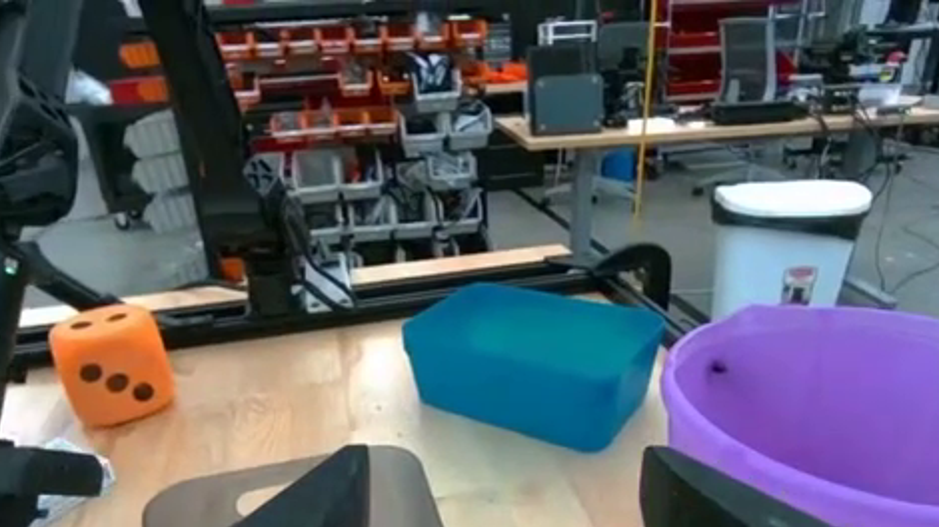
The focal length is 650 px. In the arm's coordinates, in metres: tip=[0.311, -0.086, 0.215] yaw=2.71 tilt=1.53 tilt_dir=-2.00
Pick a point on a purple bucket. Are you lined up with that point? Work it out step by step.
Purple bucket: pixel (888, 432)
Spot straight below the gripper: below the picture
Error right in the picture ≈ 0.216 m
Error up in the picture ≈ 0.207 m
Picture right, in the arm's axes = (cos(yaw), sin(yaw)) = (cos(2.71), sin(2.71)) = (-0.908, 0.418)
Picture up, in the arm's axes = (-sin(yaw), cos(yaw)) = (-0.418, -0.908)
Move = error right × picture right + error up × picture up = 0.216 × (-0.908, 0.418) + 0.207 × (-0.418, -0.908) = (-0.283, -0.098) m
Target = tip + move = (0.311, -0.086) + (-0.283, -0.098) = (0.028, -0.184) m
Length of the move = √((-0.283)² + (-0.098)²) = 0.299 m
Lined up (within 0.02 m)? 0.299 ≥ 0.02, so no
